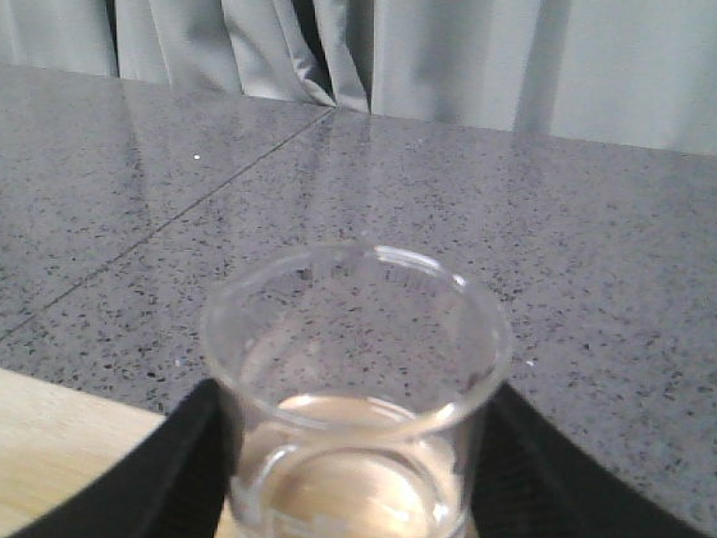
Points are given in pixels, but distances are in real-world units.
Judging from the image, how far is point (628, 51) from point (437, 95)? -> roughly 13 centimetres
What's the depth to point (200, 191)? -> roughly 34 centimetres
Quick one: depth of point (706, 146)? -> roughly 40 centimetres
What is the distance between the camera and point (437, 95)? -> roughly 45 centimetres
